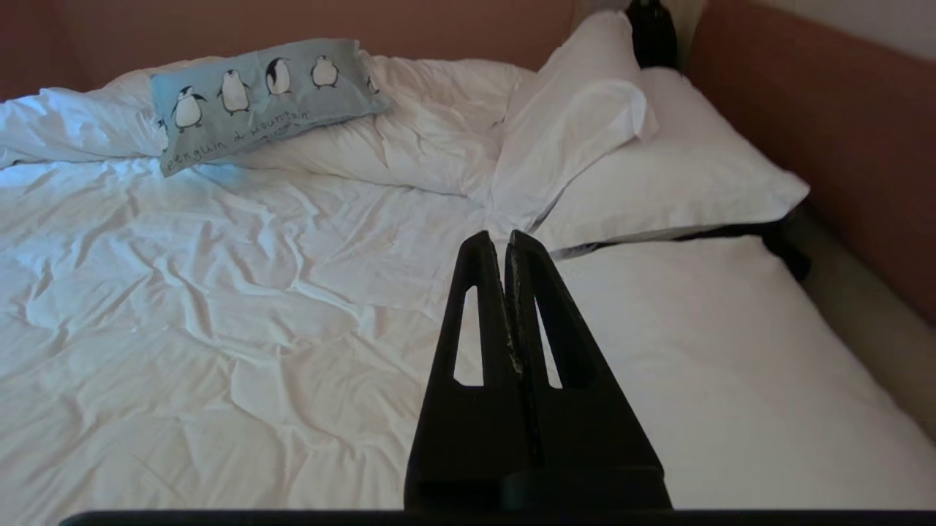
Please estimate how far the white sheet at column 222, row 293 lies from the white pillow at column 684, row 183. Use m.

Roughly 0.88 m

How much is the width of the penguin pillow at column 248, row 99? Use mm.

Roughly 233 mm

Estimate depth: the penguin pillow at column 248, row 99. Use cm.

Roughly 115 cm

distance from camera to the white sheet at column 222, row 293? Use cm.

Roughly 88 cm

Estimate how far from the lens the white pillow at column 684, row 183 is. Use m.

Roughly 0.84 m

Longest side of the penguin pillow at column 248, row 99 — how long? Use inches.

Roughly 21 in

